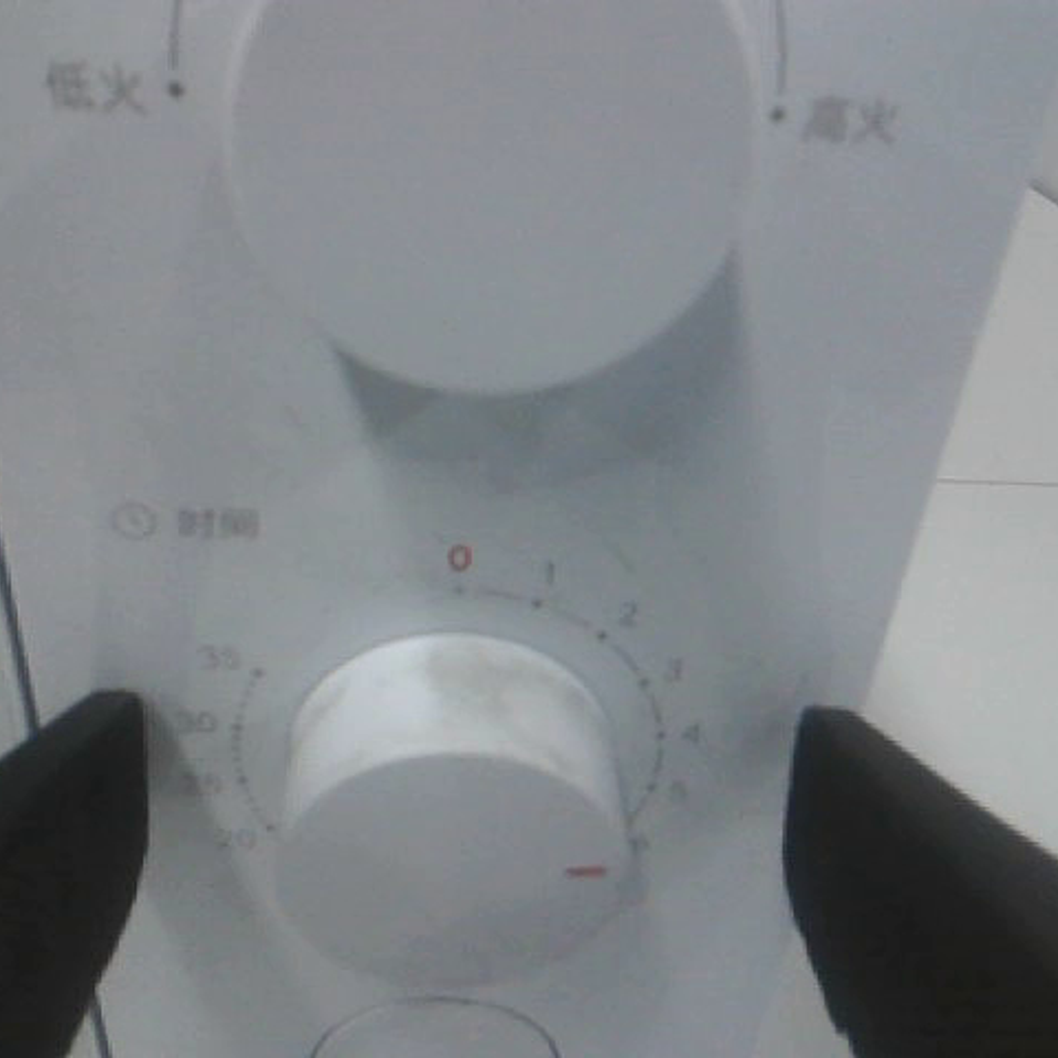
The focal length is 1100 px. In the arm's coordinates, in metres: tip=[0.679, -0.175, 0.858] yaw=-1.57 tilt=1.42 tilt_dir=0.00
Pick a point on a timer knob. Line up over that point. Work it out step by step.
Timer knob: pixel (446, 794)
Where the gripper would land: (480, 775)
Offset right in the image ≈ -0.004 m
Offset up in the image ≈ -0.013 m
Image right, in the arm's axes = (cos(yaw), sin(yaw)) = (cos(-1.57), sin(-1.57)) = (0.001, -1.000)
Image up, in the arm's axes = (-sin(yaw), cos(yaw)) = (1.000, 0.001)
Move = offset right × image right + offset up × image up = -0.004 × (0.001, -1.000) + (-0.013) × (1.000, 0.001) = (-0.013, 0.004) m
Goal = tip + move = (0.679, -0.175) + (-0.013, 0.004) = (0.666, -0.171) m
Length of the move = √((-0.013)² + 0.004²) = 0.014 m
Lined up already (within 0.02 m)? 0.014 < 0.02, so yes
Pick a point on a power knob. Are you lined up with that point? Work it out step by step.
Power knob: pixel (490, 177)
Where the gripper would land: (480, 775)
Offset right in the image ≈ 0.000 m
Offset up in the image ≈ -0.014 m (measured in the arm's xy plane; from this camera angle, the point appears above the landing spot)
Image right, in the arm's axes = (cos(yaw), sin(yaw)) = (cos(-1.57), sin(-1.57)) = (0.001, -1.000)
Image up, in the arm's axes = (-sin(yaw), cos(yaw)) = (1.000, 0.001)
Move = offset right × image right + offset up × image up = 0.000 × (0.001, -1.000) + (-0.014) × (1.000, 0.001) = (-0.014, 0.000) m
Goal = tip + move = (0.679, -0.175) + (-0.014, 0.000) = (0.665, -0.175) m
Length of the move = √((-0.014)² + 0.000²) = 0.014 m
Lined up (within 0.02 m)? 0.014 < 0.02, so yes
